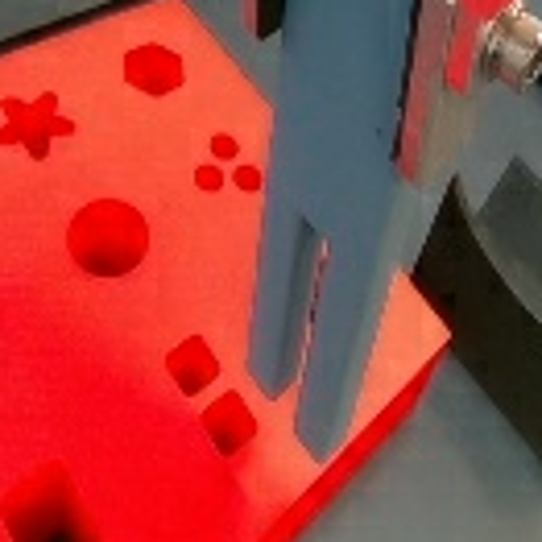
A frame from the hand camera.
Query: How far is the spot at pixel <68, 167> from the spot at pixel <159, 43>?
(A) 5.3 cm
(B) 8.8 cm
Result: B
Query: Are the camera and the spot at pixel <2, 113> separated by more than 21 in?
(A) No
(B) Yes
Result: A
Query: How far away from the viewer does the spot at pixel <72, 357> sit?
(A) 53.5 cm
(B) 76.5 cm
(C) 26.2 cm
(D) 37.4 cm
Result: C
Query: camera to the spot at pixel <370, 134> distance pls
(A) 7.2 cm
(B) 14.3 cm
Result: B
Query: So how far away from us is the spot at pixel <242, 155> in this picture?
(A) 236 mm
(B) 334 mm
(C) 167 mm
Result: B
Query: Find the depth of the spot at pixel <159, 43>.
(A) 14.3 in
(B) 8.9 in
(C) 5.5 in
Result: A
